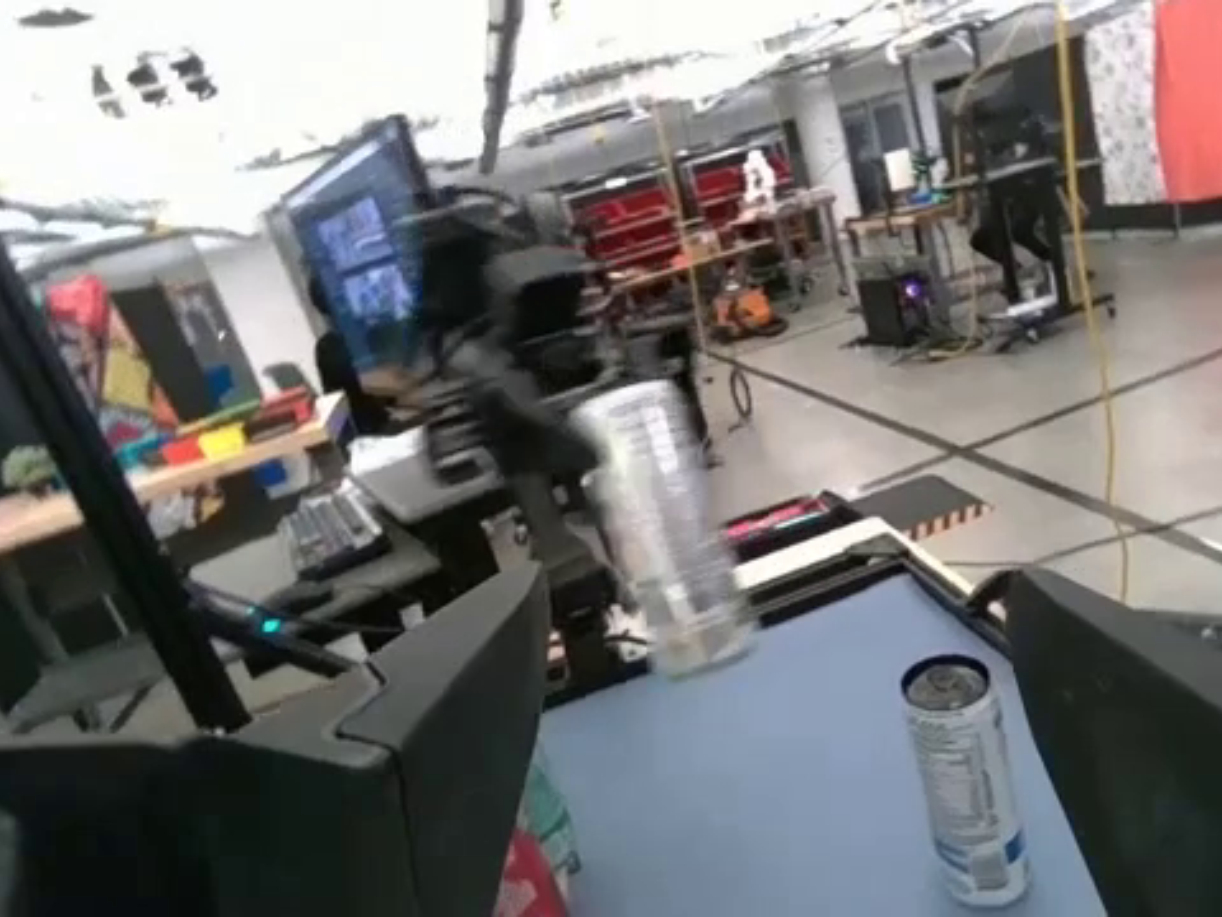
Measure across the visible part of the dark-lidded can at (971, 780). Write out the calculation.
True size ≈ 5.2 cm
Edges: (924, 790), (1009, 773)
Apparent size = √((1009 − 924)² + (790 − 773)²) = 87 px
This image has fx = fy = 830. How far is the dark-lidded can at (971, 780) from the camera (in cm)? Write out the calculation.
Distance from the camera = focal length × true size ÷ apparent size = 830 × 5.2 ÷ 87 = 49.6 cm
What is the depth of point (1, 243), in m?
0.662
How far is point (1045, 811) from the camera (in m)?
0.584
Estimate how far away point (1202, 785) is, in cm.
7.1
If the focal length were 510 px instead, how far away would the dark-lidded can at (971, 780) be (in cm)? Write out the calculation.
Distance from the camera = focal length × true size ÷ apparent size = 510 × 5.2 ÷ 87 = 30.5 cm
